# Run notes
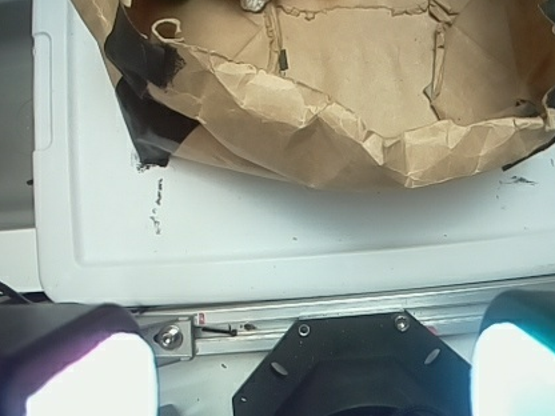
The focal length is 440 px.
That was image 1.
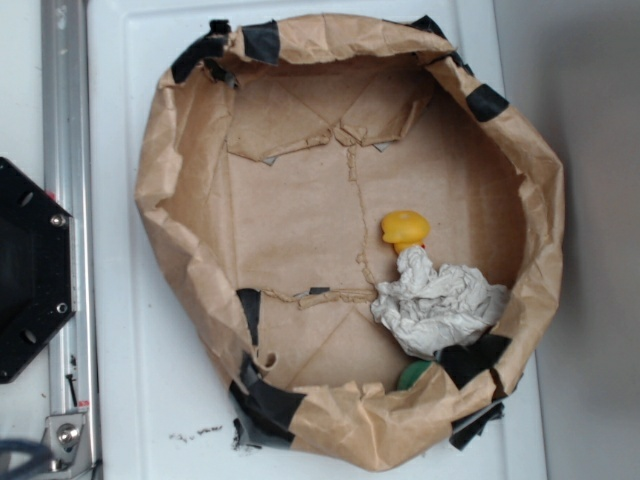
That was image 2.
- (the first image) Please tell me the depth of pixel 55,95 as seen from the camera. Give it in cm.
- It's roughly 30.5 centimeters from the lens.
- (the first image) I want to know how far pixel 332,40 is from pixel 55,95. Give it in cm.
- They're about 19.7 centimeters apart.
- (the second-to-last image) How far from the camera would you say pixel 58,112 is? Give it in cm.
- The depth is 30.4 centimeters.
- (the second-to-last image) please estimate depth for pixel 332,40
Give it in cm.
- Estimated at 28.7 centimeters.
